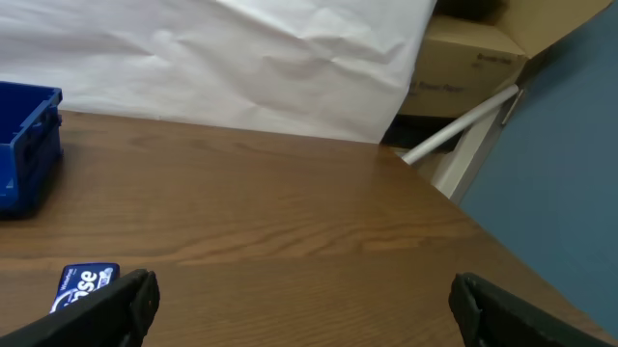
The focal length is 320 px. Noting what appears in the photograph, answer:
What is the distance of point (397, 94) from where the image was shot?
700mm

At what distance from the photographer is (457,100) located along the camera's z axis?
785mm

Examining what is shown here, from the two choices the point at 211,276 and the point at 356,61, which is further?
the point at 356,61

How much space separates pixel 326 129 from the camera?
2.277 ft

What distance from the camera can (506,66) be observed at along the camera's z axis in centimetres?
73.2

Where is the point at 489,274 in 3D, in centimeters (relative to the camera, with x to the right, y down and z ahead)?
(25.3, 13.6, 43.7)

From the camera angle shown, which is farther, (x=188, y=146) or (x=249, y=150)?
(x=249, y=150)

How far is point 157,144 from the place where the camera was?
49.8 centimetres

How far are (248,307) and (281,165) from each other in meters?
0.295

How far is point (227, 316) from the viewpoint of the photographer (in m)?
0.277

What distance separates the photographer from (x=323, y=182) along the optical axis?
53.6 cm

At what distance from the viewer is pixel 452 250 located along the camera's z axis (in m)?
0.464

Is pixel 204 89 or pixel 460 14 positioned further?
pixel 460 14

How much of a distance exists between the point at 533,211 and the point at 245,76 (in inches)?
28.47

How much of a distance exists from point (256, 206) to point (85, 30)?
361 millimetres

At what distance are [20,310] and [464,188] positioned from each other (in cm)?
96.4

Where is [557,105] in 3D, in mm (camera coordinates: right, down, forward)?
(574, -163, 719)
